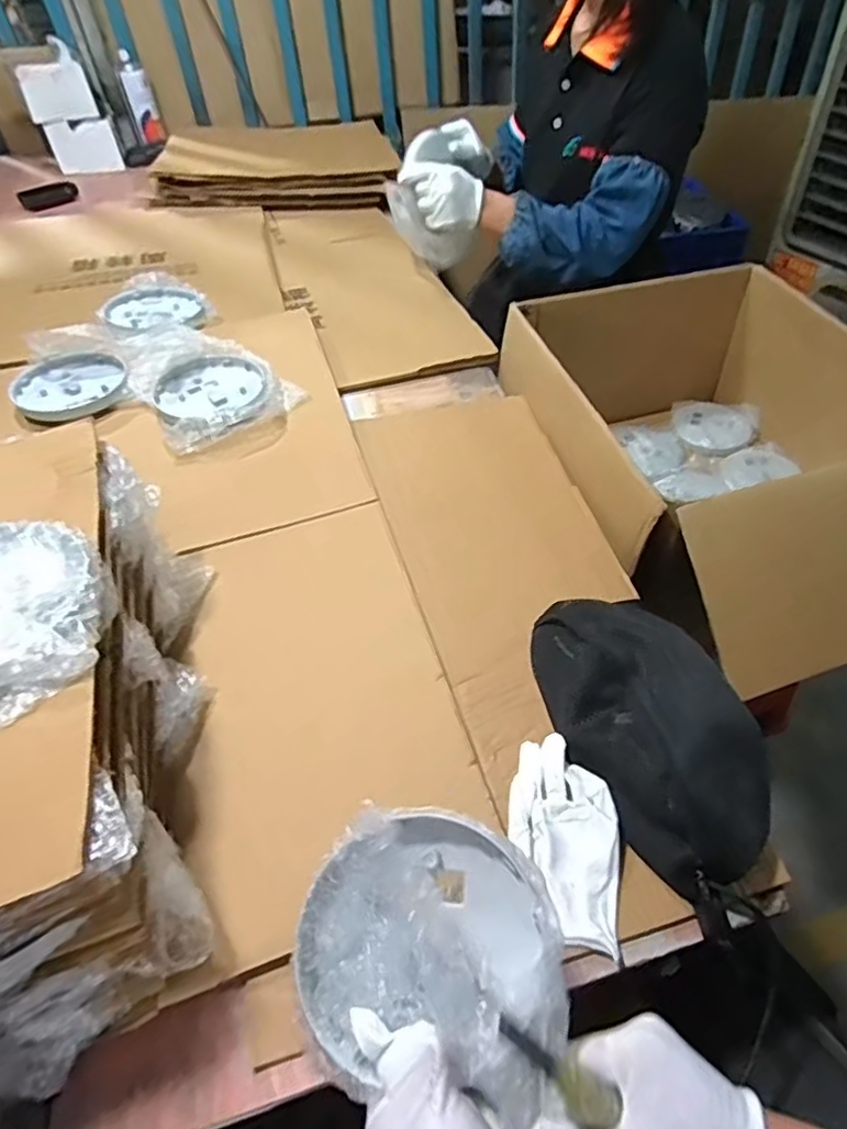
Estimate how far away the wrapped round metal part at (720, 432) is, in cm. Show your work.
Edge pixels: (671, 426), (759, 426)
True span ~ 15.6 cm
Span in the image = 759 - 671 = 88 px
Focal length ~ 650 px
Distance from the camera = focal length * true span / span in the image = 650 * 15.6 / 88 = 115.2 cm
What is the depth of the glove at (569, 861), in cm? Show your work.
Edge pixels: (564, 742), (564, 946)
True span ~ 15.9 cm
Span in the image = 946 - 742 = 204 px
Distance from the camera = focal length * true span / span in the image = 650 * 15.9 / 204 = 50.7 cm
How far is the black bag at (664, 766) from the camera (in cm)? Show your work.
Edge pixels: (534, 624), (728, 926)
True span ~ 30.0 cm
Span in the image = sqrt((728 - 534)**2 + (926 - 624)**2) = 359 px
Distance from the camera = focal length * true span / span in the image = 650 * 30.0 / 359 = 54.3 cm
